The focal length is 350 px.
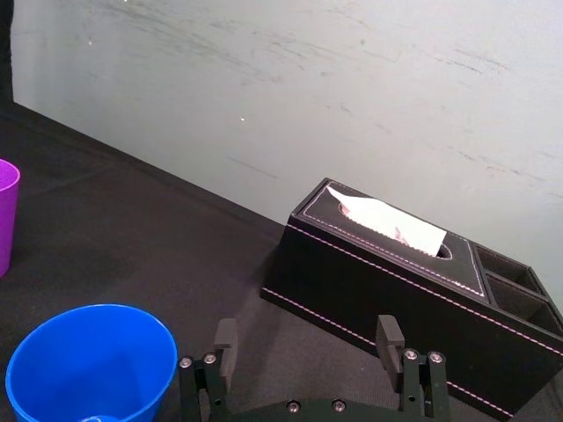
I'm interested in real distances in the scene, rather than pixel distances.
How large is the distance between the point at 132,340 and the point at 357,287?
0.598ft

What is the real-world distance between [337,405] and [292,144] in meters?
0.616

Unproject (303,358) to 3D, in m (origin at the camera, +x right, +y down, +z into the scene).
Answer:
(0.015, 0.118, 0.288)

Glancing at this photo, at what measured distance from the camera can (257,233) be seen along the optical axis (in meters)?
0.433

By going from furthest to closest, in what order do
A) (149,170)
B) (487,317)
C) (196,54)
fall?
(196,54), (149,170), (487,317)

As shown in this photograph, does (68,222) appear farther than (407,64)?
No

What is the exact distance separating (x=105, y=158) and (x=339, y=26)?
0.440 meters

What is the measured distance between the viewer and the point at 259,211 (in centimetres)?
77.8

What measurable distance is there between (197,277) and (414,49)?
509 millimetres

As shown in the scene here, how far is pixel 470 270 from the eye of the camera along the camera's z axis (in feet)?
1.011

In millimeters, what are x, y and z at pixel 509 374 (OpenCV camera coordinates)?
(180, 127, 274)

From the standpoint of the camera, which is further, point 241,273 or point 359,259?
point 241,273

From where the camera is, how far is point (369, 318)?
11.85 inches

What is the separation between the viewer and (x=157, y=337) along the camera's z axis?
0.170 meters

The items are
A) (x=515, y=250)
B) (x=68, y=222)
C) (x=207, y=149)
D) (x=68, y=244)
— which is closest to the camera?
(x=68, y=244)

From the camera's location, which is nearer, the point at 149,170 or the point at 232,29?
the point at 149,170

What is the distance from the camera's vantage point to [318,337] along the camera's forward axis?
0.314 m

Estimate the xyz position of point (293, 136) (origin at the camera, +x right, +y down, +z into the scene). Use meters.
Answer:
(0.017, -0.159, 0.691)

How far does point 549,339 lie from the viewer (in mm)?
256

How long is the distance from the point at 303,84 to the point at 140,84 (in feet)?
1.245

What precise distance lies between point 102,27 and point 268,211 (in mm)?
543

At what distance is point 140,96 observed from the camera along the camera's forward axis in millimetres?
778

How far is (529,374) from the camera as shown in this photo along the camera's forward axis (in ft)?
0.882
